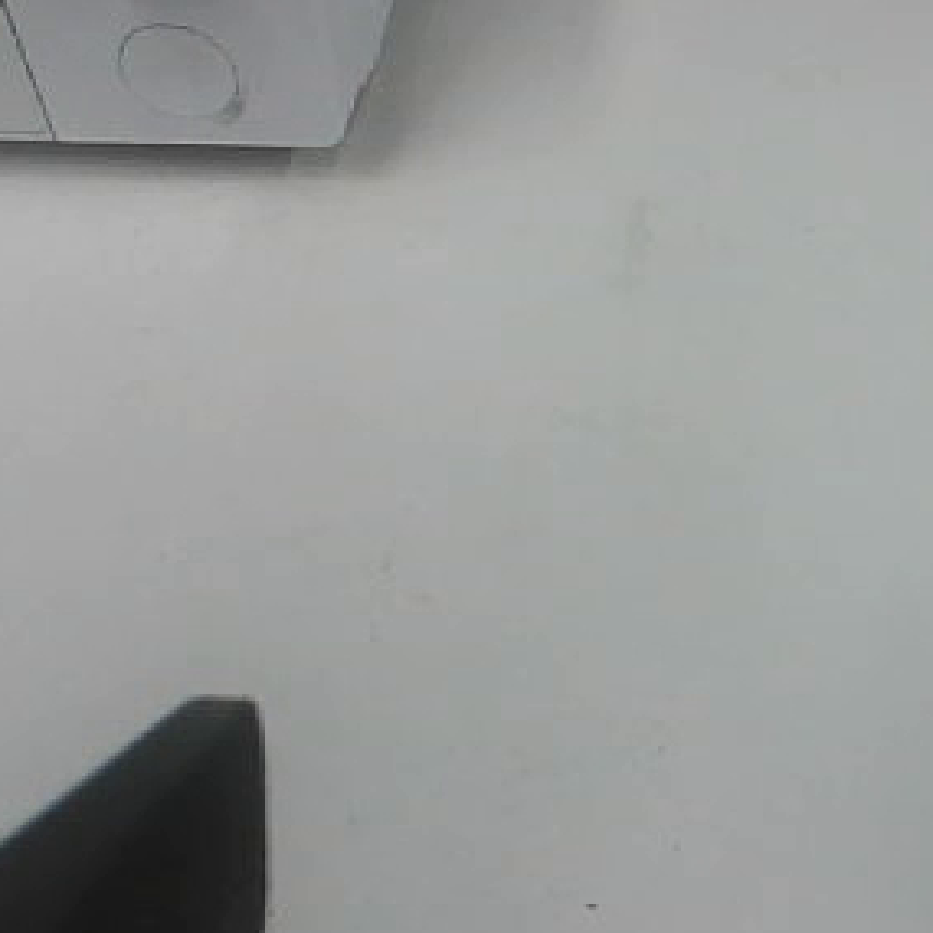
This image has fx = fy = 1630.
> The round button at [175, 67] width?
approx. 35 millimeters
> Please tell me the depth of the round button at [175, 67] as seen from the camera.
approx. 501 millimeters
